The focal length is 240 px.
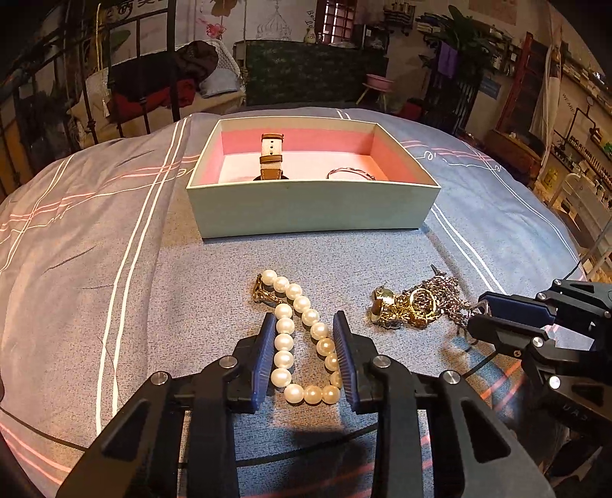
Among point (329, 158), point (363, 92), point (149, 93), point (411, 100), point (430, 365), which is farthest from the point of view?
point (363, 92)

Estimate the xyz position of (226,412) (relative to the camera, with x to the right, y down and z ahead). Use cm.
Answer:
(-2.3, 4.5, 5.5)

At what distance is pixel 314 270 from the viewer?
0.163 metres

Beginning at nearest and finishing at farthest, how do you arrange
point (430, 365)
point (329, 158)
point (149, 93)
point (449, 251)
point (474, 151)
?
1. point (430, 365)
2. point (449, 251)
3. point (329, 158)
4. point (474, 151)
5. point (149, 93)

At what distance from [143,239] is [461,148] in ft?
1.954

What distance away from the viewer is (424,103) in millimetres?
1453

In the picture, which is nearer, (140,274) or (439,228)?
(140,274)

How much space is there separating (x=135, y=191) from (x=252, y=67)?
7.544 feet

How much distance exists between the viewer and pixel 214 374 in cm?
7.1

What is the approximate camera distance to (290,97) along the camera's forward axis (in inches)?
82.36

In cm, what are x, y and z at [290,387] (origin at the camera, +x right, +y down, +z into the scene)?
(-0.8, 6.3, 10.3)

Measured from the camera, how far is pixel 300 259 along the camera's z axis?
16.8 centimetres

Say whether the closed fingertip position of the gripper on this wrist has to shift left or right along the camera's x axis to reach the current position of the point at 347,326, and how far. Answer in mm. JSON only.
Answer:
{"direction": "right", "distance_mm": 19}

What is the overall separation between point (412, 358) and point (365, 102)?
3.160 meters

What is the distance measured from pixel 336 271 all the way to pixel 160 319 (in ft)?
0.408

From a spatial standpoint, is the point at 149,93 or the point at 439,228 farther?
the point at 149,93

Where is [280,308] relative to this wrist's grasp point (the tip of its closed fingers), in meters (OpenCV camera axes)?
(-0.014, -0.007, -0.002)

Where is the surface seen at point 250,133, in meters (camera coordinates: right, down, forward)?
(-0.067, -0.150, 0.250)

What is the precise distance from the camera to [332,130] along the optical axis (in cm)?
26.2

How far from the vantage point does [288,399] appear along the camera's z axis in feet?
0.328

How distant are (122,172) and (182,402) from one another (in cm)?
35.1

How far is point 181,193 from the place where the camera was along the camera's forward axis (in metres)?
0.220

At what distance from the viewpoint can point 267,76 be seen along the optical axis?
181.3cm

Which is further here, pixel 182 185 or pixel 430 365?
pixel 182 185

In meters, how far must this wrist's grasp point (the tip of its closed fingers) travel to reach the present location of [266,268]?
0.050

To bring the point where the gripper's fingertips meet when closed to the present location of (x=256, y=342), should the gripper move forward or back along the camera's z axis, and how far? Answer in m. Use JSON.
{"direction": "back", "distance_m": 0.037}

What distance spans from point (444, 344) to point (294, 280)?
0.367ft
